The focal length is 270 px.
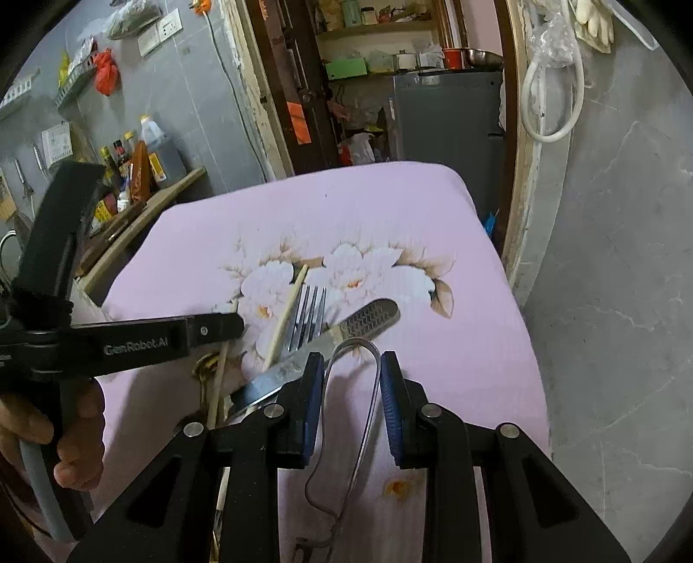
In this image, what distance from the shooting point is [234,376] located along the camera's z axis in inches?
6.10

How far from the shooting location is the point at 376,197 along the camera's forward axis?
27.0 centimetres

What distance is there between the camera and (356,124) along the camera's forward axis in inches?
60.96

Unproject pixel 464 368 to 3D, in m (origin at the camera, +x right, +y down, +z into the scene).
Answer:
(0.063, 0.041, 0.131)

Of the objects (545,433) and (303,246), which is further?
(303,246)

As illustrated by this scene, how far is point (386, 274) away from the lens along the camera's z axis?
19.2 cm

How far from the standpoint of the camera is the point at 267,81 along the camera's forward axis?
0.523 meters

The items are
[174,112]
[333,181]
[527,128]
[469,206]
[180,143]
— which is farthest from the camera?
[180,143]

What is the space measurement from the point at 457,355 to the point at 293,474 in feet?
0.351

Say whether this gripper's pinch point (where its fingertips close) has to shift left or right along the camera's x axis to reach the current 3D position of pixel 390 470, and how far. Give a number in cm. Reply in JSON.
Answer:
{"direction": "right", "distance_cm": 1.8}

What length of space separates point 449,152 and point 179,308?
1.040 m

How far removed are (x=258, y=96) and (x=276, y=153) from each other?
0.177m

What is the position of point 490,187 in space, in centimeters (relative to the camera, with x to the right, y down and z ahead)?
(62.1, -45.5, 97.6)

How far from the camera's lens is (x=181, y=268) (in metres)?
0.263

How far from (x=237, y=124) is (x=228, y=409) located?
714 mm

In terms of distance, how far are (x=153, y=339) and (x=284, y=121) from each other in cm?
76.3

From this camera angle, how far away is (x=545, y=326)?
2.408 feet

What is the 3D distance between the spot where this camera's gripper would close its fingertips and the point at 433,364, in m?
0.046

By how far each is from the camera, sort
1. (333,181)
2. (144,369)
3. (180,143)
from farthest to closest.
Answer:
(180,143), (333,181), (144,369)

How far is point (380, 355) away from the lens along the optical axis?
145 mm

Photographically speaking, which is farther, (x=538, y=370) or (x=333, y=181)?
(x=333, y=181)

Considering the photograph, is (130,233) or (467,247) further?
(130,233)

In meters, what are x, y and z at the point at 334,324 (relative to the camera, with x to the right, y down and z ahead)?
(-0.009, 0.020, 0.170)

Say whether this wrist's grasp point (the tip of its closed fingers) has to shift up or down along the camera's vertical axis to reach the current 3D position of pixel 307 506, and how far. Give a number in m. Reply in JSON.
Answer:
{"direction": "down", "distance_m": 0.061}

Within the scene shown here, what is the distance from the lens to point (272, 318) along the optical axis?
0.610 feet

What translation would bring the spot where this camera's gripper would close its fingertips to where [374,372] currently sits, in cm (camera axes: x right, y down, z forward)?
(1.3, 0.7, 1.1)
